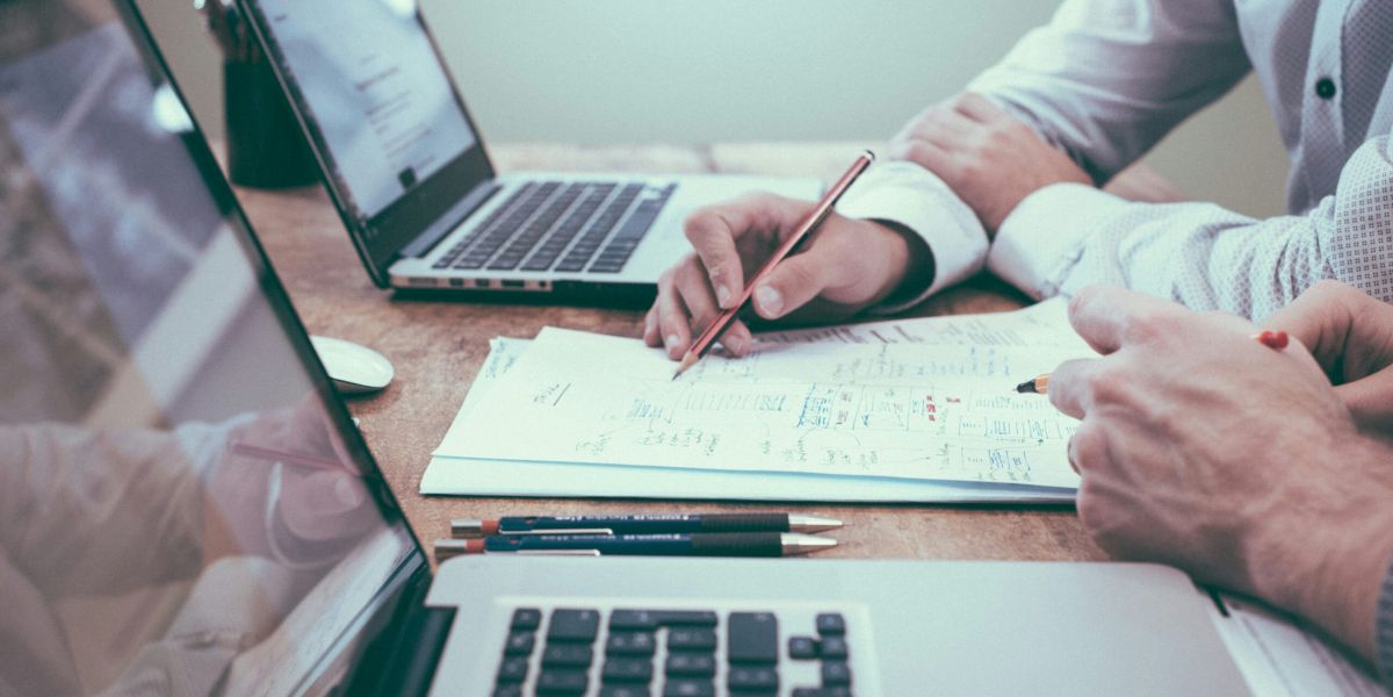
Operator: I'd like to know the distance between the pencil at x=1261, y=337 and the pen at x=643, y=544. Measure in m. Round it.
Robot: 0.23
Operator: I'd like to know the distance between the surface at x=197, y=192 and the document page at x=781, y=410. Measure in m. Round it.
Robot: 0.25
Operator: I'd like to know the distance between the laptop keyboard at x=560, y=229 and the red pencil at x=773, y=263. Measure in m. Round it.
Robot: 0.19
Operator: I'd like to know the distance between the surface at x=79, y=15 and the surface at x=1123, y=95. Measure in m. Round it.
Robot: 0.66
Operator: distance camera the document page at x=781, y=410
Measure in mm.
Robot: 477
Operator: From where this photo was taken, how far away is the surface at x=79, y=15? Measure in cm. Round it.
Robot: 31
